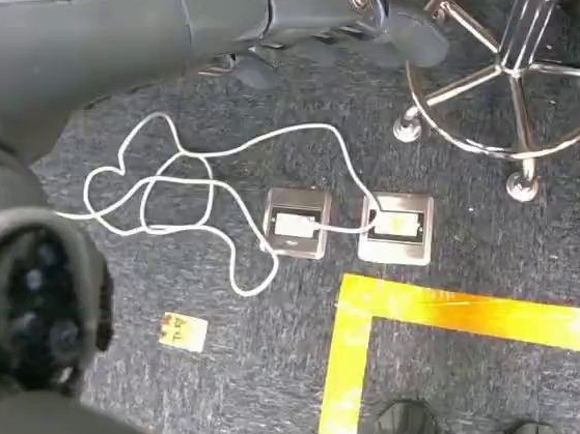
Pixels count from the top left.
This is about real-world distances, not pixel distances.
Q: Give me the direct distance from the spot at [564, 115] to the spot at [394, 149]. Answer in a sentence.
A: It's about 24.8 cm.
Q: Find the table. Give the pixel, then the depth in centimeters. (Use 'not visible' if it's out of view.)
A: not visible
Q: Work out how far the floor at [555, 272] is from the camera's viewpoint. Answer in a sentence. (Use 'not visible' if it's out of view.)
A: That's 56.3 cm.
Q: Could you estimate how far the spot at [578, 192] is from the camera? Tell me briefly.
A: Estimated at 56.9 cm.
